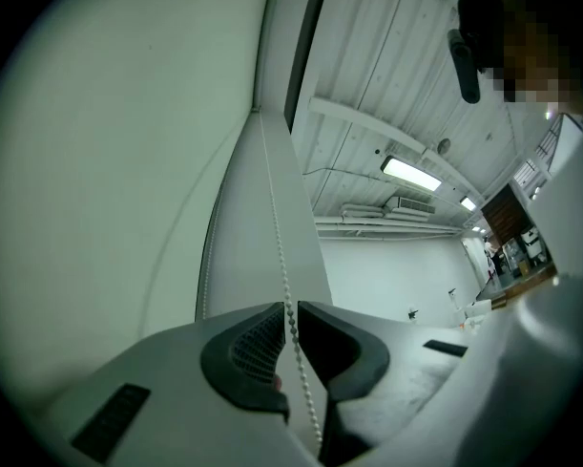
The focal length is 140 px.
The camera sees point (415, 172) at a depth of 59.6 inches.
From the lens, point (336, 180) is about 82.5 inches away.
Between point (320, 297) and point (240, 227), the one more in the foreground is point (320, 297).
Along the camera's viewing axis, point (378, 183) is 85.3 inches out.
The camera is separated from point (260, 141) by 21.4 inches.
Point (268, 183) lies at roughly 15.9 inches from the camera.
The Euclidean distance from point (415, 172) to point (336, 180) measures 45.5 inches.
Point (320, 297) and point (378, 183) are 101.2 inches apart.
